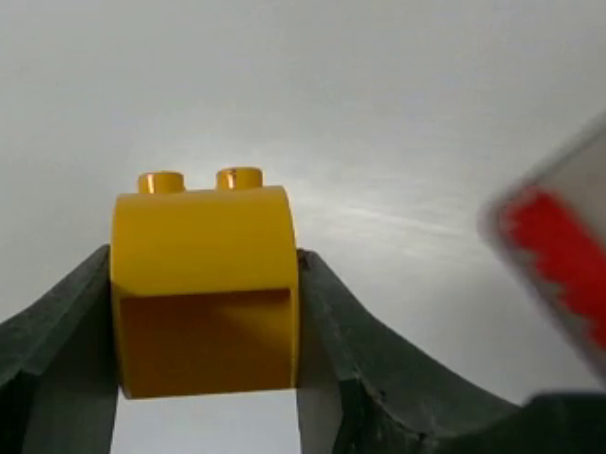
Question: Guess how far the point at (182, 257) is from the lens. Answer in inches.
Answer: It's 5.1 inches away.

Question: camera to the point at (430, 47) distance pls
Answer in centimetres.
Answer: The depth is 34.3 centimetres.

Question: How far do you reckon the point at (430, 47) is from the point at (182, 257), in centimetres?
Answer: It comes to 24.5 centimetres.

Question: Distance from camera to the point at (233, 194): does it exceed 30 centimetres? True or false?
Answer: false

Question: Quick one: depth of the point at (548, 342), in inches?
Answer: It's 12.5 inches away.

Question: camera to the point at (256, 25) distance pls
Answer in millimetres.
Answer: It's about 374 millimetres away.

